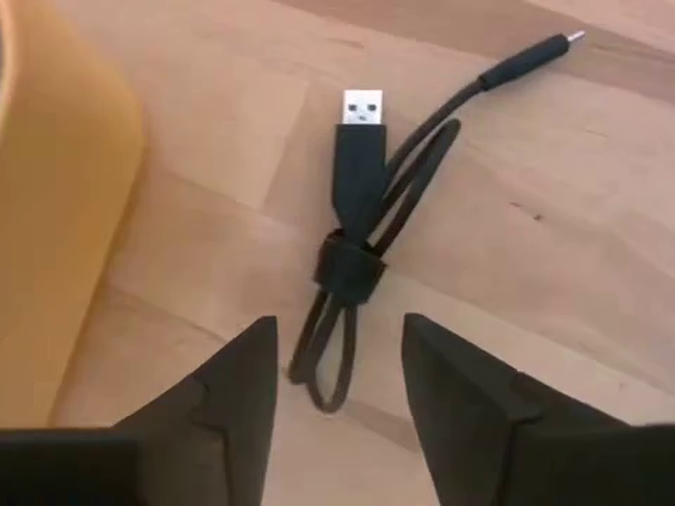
| the yellow bin z-depth | 10 cm. |
| spatial distance point <107, 304> to point <239, 170> | 7 cm. |
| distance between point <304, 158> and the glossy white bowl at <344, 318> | Not visible. |
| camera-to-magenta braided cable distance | No magenta braided cable in this image. |
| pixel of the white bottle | Not visible. |
